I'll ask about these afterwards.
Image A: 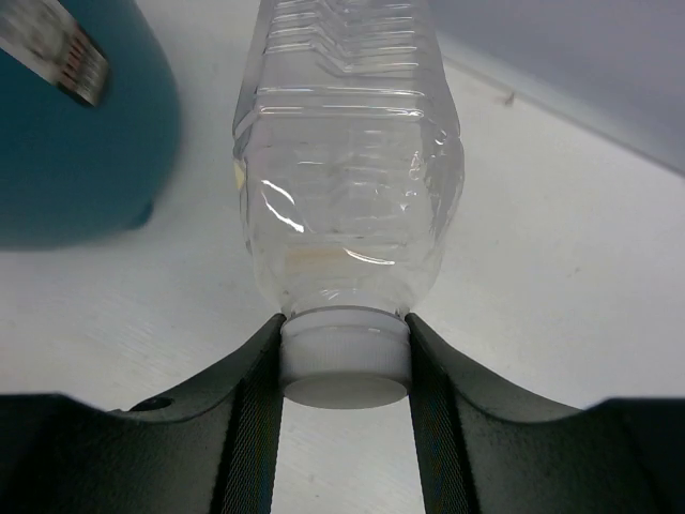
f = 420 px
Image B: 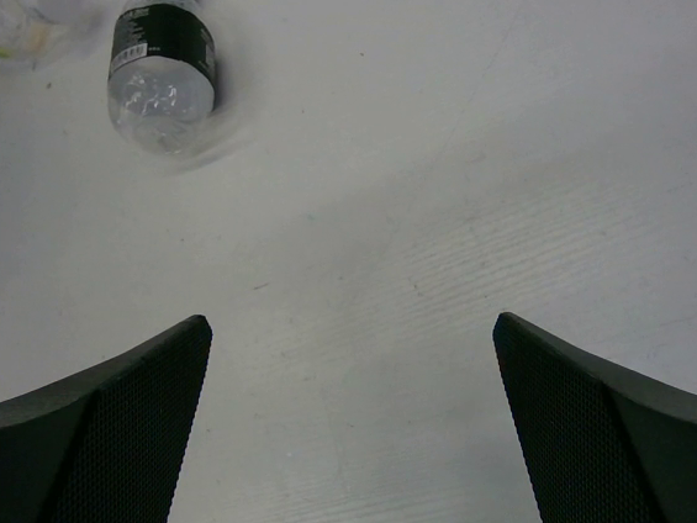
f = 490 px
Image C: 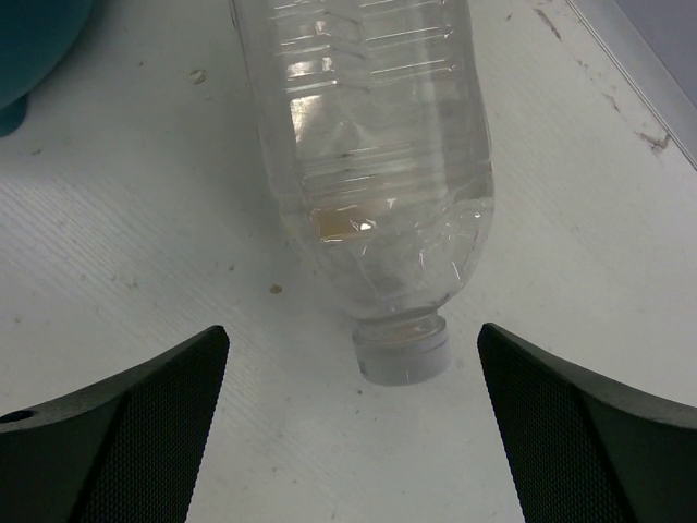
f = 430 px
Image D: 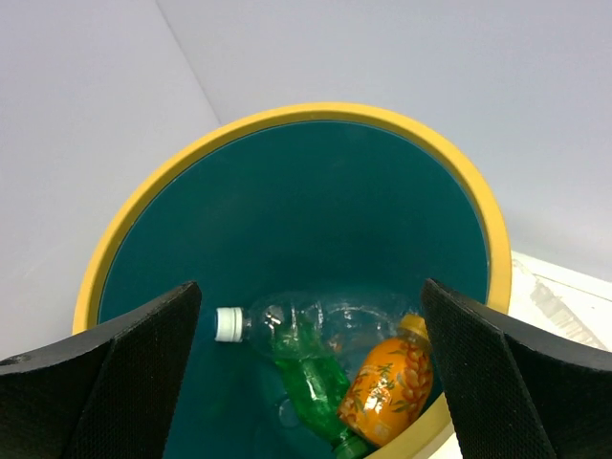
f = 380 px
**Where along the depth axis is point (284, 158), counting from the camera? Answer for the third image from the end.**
30.8 cm

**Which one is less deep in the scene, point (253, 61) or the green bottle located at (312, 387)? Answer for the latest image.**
the green bottle located at (312, 387)

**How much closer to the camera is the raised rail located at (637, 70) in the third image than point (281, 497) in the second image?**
5.6 cm

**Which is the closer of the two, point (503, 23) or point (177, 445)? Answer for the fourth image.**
point (177, 445)

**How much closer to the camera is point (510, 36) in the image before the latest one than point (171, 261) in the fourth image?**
7.2 cm

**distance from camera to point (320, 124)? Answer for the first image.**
15.0 cm

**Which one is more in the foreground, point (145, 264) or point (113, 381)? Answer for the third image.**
point (113, 381)

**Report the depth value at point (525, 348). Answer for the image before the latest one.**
11.0 cm

